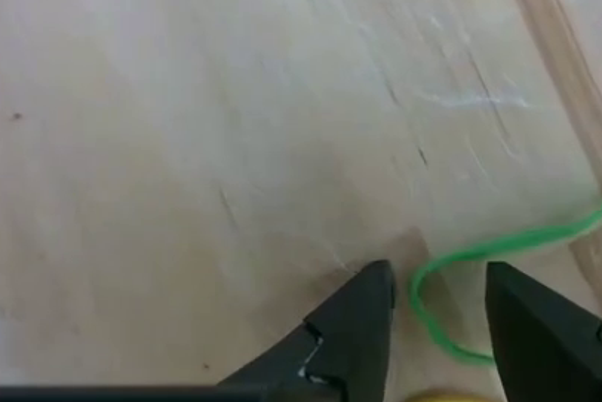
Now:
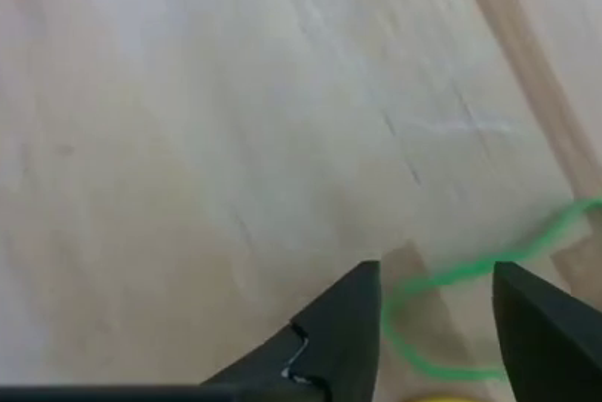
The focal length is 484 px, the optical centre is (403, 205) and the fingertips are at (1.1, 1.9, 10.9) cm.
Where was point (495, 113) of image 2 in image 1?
[513, 85]
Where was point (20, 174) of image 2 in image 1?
out of view
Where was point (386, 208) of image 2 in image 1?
[389, 190]
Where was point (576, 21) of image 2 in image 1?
out of view
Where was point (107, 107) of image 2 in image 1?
[67, 66]
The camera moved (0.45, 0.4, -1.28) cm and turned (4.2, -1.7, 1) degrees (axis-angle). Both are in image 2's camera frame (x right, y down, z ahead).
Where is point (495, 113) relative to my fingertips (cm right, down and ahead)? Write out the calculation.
Same point in image 1: (513, 85)
Lens distortion: small
Corrected for the turn = (513, 85) rotated by (-4.2, 1.7, -1) degrees = (525, 119)
Parallax in x = 525 - 495 = 30 px
Pixels from centre = 525 - 403 = 122 px
Depth = (focal length * move right - pixels from centre * move ahead) / parallax = (484 * 0.45 - 122 * (-1.28)) / 30 = (217.8 - (-156.16)) / 30 = 373.96 / 30 = 12.5 cm
Right of the camera = (x - centre x) * depth / focal length = (495 - 403) * 12.5 / 484 = 2.4 cm
Down from the camera = (y - centre y) * depth / focal length = (113 - 205) * 12.5 / 484 = -2.4 cm
From the fingertips = (right, down, depth) - fingertips = (2.4, -2.4, 12.5) - (1.1, 1.9, 10.9) = (1.3, -4.3, 1.6) cm
Between the fingers? no
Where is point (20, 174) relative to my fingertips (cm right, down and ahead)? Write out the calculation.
Same point in image 1: out of view, so can't triangulate
Estimated depth: about 11.7 cm
Right of the camera: about -9.4 cm
Down from the camera: about -0.8 cm
From the fingertips = (right, down, depth) - fingertips = (-9.4, -0.8, 11.7) - (1.1, 1.9, 10.9) = (-10.5, -2.7, 0.8) cm
Between the fingers? no
